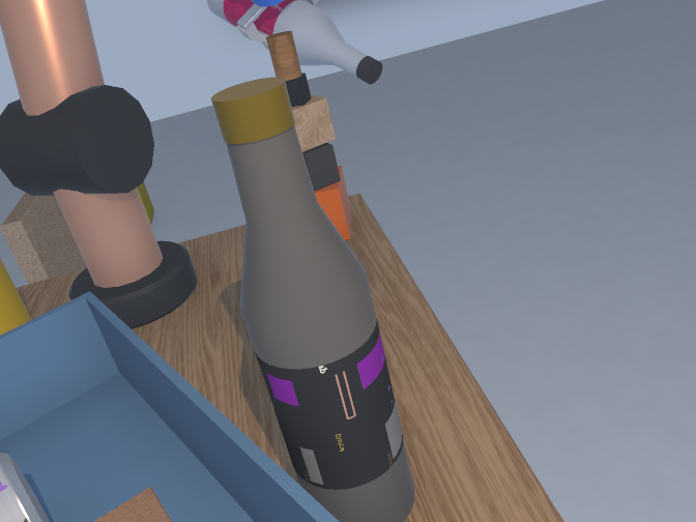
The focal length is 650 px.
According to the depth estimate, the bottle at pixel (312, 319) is 27 cm from the camera.
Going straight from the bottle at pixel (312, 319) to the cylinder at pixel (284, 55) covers 38 cm.
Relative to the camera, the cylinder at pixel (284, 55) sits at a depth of 58 cm.
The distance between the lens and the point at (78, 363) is 49 cm.
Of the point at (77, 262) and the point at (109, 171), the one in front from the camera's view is the point at (109, 171).
